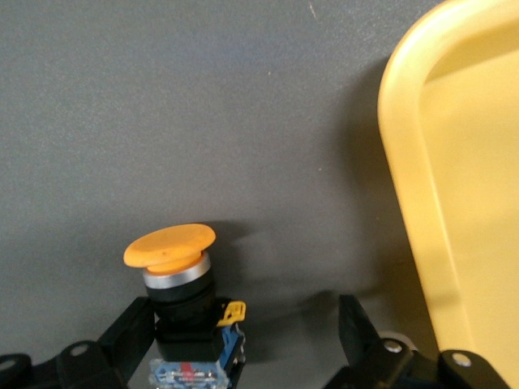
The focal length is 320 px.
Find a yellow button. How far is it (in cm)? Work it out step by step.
Pixel: (170, 250)
Opposite edges: (127, 264), (215, 235)
Size in the image = √((215 − 127)² + (264 − 235)²) = 93 px
True size ≈ 3.8 cm
Distance from the camera = focal length × true size / size in the image = 320 × 3.8 / 93 = 13.1 cm
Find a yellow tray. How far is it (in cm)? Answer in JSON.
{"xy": [449, 96], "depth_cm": 13.8}
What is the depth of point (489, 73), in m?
0.14
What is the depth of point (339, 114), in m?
0.14
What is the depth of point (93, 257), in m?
0.16
